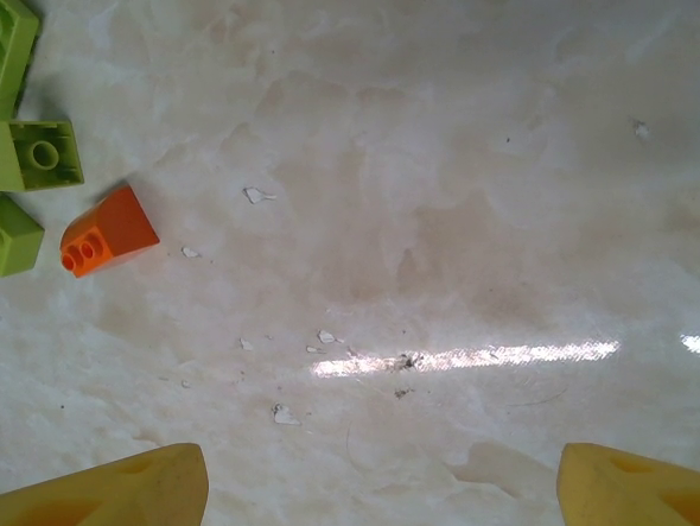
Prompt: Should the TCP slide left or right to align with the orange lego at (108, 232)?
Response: Left

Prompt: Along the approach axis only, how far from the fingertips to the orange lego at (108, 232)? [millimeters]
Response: 137 mm

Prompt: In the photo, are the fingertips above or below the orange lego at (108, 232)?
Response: Below

